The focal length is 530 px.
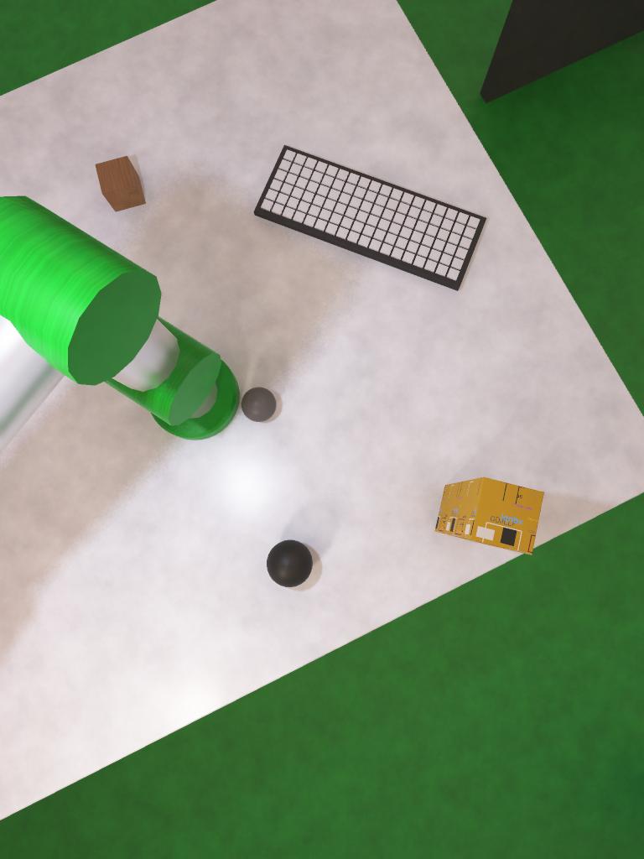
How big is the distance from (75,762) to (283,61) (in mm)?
1170

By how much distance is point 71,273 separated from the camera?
37.4 cm

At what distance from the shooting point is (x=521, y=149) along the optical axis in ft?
6.04

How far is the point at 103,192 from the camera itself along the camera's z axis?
0.84 metres

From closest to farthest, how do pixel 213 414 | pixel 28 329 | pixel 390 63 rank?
pixel 28 329 → pixel 213 414 → pixel 390 63

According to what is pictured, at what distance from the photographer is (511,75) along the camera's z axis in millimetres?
1777

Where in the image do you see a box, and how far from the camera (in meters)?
(490, 513), 0.599 meters

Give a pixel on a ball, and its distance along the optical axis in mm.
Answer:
(258,404), 786 mm

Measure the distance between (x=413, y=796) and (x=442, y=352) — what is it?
1381 millimetres

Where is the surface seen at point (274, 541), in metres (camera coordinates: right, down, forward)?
(-0.072, 0.170, 0.809)

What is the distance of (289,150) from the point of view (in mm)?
885

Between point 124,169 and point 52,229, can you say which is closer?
point 52,229

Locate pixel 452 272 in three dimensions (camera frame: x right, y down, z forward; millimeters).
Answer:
(208, -250, 848)

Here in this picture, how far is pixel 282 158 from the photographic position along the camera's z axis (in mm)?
886

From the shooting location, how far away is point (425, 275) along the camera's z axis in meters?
0.85

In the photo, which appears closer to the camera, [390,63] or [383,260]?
[383,260]

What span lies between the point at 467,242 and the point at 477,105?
135.1 centimetres

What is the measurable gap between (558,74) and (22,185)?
1859 mm

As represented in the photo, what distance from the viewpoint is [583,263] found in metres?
1.77
